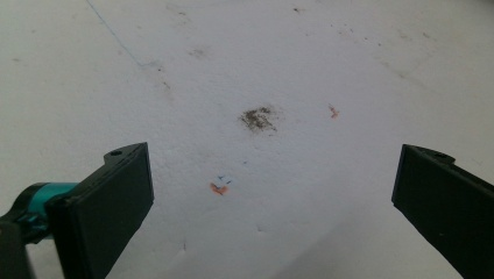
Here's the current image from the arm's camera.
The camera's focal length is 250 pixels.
Prompt: How broad is the stain at <258, 117>?
1. 2.1 cm 2. 1.0 cm 3. 0.5 cm
Response: 1

